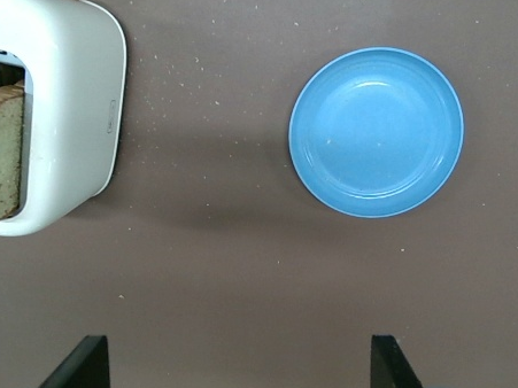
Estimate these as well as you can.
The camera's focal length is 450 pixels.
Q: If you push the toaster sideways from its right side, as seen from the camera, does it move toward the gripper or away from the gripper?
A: away from the gripper
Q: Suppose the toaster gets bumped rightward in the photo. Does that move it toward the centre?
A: yes
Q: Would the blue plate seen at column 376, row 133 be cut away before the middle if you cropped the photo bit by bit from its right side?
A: yes
